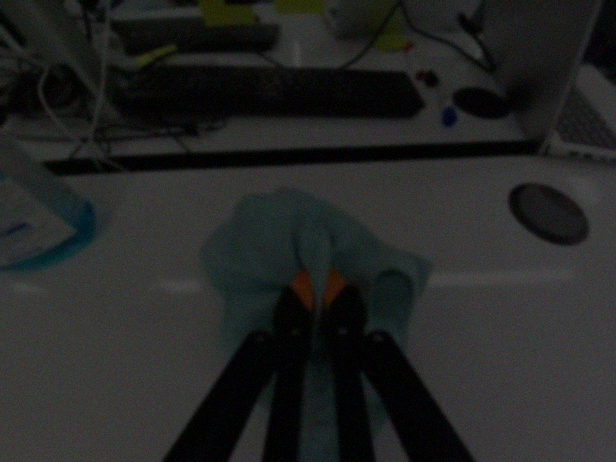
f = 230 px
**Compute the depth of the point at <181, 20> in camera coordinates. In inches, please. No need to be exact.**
about 20 inches

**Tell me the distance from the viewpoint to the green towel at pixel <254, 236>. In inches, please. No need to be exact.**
about 7 inches

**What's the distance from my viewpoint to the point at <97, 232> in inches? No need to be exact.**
about 10 inches

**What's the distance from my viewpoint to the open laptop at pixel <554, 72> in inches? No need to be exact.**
about 10 inches

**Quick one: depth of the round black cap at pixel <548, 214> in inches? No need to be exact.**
about 10 inches

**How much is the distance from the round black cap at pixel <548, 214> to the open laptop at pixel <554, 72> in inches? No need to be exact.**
about 6 inches

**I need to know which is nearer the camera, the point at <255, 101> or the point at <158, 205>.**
the point at <158, 205>

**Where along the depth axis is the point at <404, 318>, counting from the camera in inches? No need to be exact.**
about 7 inches

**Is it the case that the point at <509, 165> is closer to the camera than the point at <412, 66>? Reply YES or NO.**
YES

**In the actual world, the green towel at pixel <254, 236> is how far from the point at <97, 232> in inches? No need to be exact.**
about 8 inches

